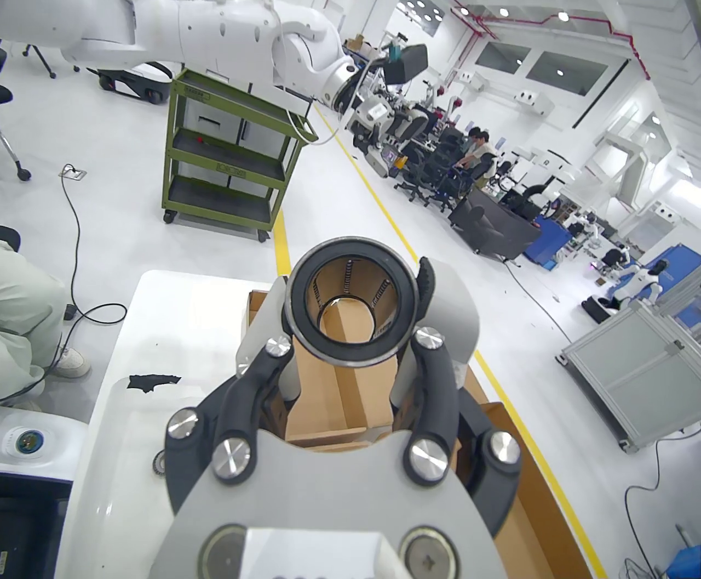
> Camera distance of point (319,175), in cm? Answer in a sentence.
Point (319,175) is at a depth of 280.3 cm.
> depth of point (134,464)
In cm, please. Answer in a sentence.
Along the camera's viewing axis, point (134,464) is 36.5 cm out.
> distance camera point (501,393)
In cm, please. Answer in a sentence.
The depth of point (501,393) is 167.6 cm.
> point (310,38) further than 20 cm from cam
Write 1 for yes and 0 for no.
1
